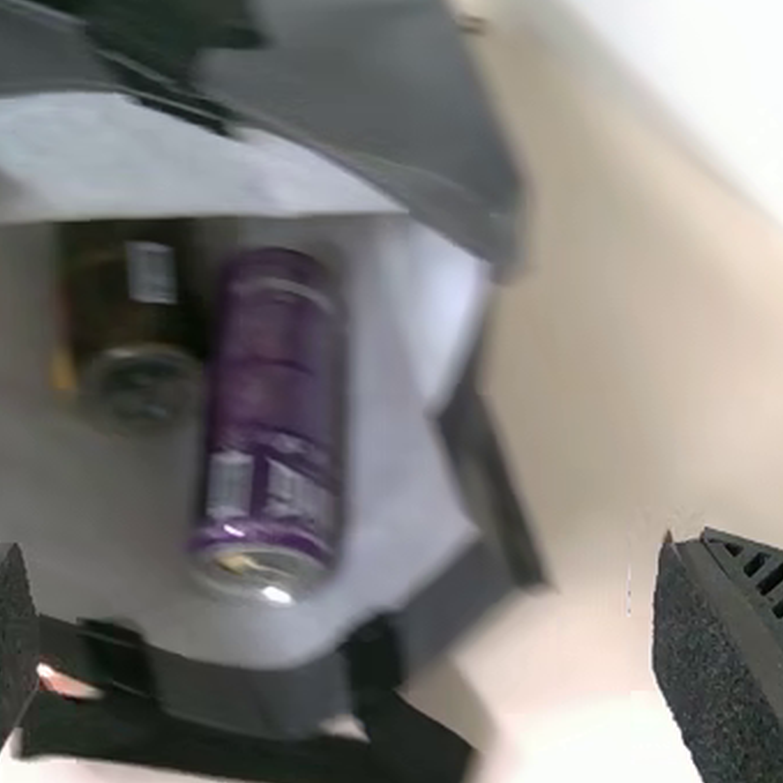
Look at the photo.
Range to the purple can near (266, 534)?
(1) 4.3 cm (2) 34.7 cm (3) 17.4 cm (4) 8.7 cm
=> 2
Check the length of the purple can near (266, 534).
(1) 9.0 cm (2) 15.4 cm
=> 2
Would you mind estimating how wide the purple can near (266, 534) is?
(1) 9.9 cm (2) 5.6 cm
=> 2
